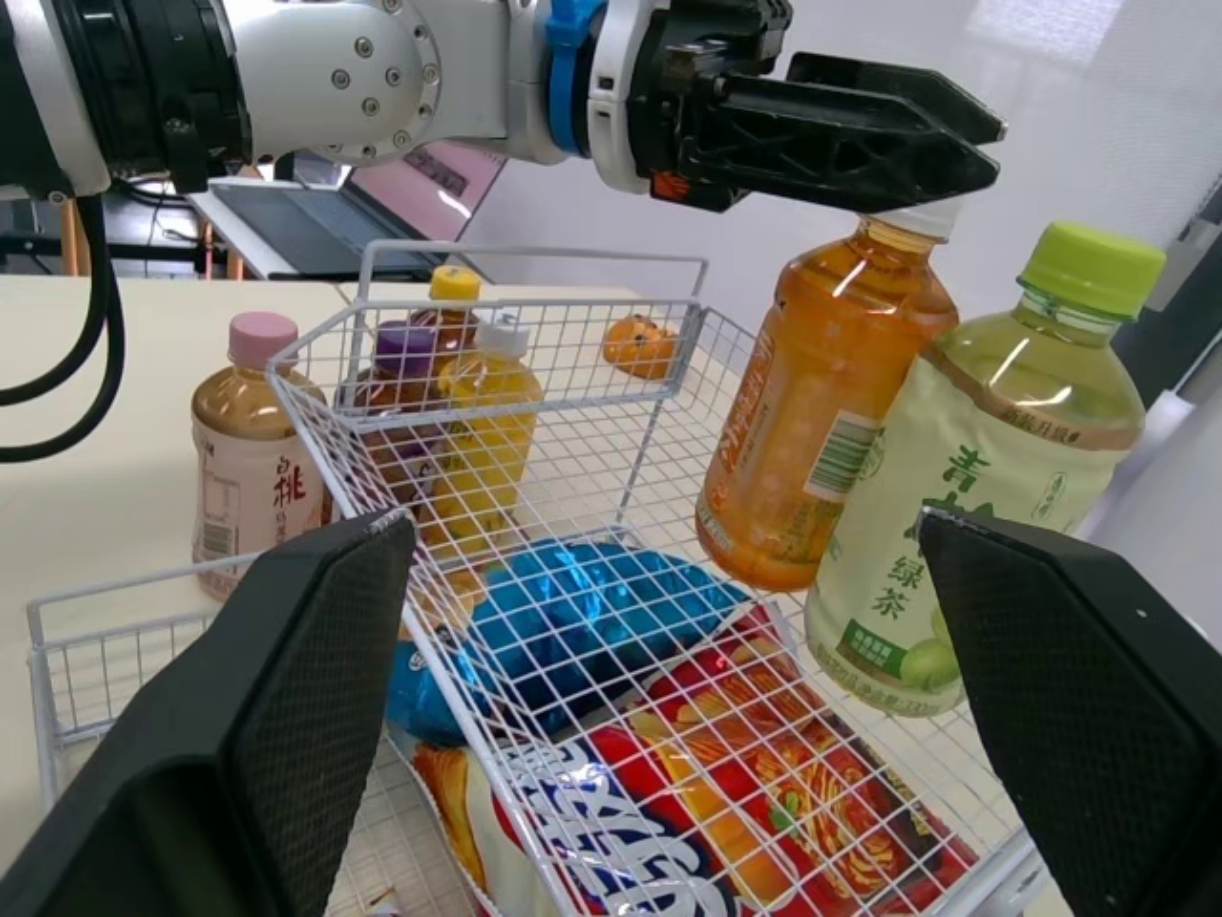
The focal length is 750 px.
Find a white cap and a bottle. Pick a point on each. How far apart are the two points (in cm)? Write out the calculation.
White cap: pixel (499, 335), depth ≈ 40.4 cm
Bottle: pixel (1016, 419), depth ≈ 18.6 cm
Offset in the image plane ≈ 17.3 cm
Depth offset = 40.4 − 18.6 = 21.8 cm
Distance = √(offset in the image plane² + depth offset²) = √(17.3² + 21.8²) = 27.8 cm
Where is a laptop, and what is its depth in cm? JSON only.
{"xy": [443, 170], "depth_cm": 113.5}
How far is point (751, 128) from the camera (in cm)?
20.7
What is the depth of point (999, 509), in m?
0.196
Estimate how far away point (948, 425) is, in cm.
19.9
